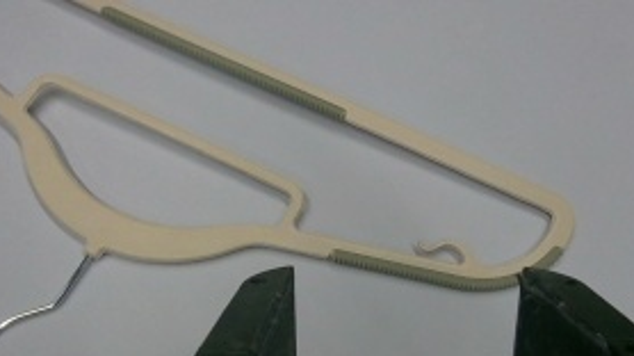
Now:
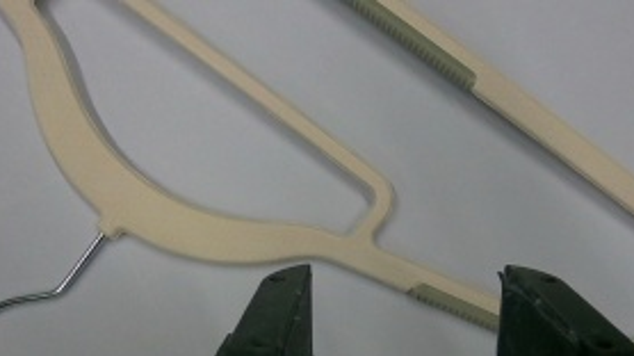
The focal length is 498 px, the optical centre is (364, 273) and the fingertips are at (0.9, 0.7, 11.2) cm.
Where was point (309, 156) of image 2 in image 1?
[238, 179]
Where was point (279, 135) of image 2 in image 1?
[214, 169]
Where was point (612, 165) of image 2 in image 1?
[455, 153]
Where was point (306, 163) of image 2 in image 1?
[237, 184]
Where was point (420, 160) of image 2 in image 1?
[319, 169]
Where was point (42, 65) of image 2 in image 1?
[35, 151]
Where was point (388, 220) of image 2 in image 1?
[304, 211]
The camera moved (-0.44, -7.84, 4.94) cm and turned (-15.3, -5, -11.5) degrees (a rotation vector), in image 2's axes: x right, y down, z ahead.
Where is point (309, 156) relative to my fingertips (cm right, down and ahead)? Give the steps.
In image 1: (238, 179)
Lens distortion: small
Without the rotation = (238, 179) rotated by (15.3, 5, 11.5) degrees = (310, 12)
Disparity in y = 12 − 156 = -144 px
Pixels from centre = 12 − 273 = -261 px
Depth = (focal length × move down − pixels from centre × move ahead) ÷ disparity = (498 × (-7.84) − (-261) × 4.94) ÷ (-144) = (-3904.32 − (-1289.34)) ÷ (-144) = -2614.98 ÷ (-144) = 18.2 cm
Right of the camera = (x − centre x) × depth ÷ focal length = (309 − 364) × 18.2 ÷ 498 = -2.0 cm
Down from the camera = (y − centre y) × depth ÷ focal length = (156 − 273) × 18.2 ÷ 498 = -4.3 cm
Offset = (right, down, depth) − fingertips = (-2.0, -4.3, 18.2) − (0.9, 0.7, 11.2) = (-2.9, -5.0, 7.0) cm
Is that point where the fingertips would close? no
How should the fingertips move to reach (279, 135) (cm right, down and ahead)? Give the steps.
In image 1: (214, 169)
Lens distortion: small
Without the rotation = (214, 169) rotated by (15.3, 5, 11.5) degrees = (287, -4)
Disparity in y = -4 − 135 = -139 px
Pixels from centre = -4 − 273 = -277 px
Depth = (focal length × move down − pixels from centre × move ahead) ÷ disparity = (498 × (-7.84) − (-277) × 4.94) ÷ (-139) = (-3904.32 − (-1368.38)) ÷ (-139) = -2535.94 ÷ (-139) = 18.2 cm
Right of the camera = (x − centre x) × depth ÷ focal length = (279 − 364) × 18.2 ÷ 498 = -3.1 cm
Down from the camera = (y − centre y) × depth ÷ focal length = (135 − 273) × 18.2 ÷ 498 = -5.0 cm
Offset = (right, down, depth) − fingertips = (-3.1, -5.0, 18.2) − (0.9, 0.7, 11.2) = (-4.0, -5.7, 7.0) cm
Is that point where the fingertips would close? no
